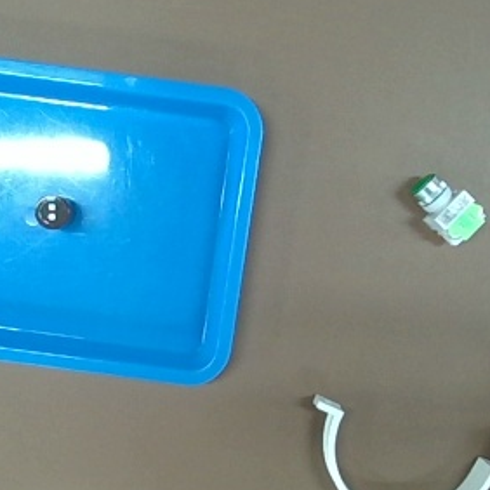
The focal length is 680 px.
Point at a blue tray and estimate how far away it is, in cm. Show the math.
Position in the image: (129, 291)
Edges: (40, 363), (78, 70)
Size in pixels = sqrt((78 - 40)^2 + (363 - 70)^2) = 295 px
Real size ≈ 26.0 cm
Depth = focal length * real size / size in pixels = 680 * 26.0 / 295 = 59.9 cm
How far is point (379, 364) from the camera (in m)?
0.638
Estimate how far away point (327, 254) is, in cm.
62.4
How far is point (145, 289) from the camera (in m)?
0.630
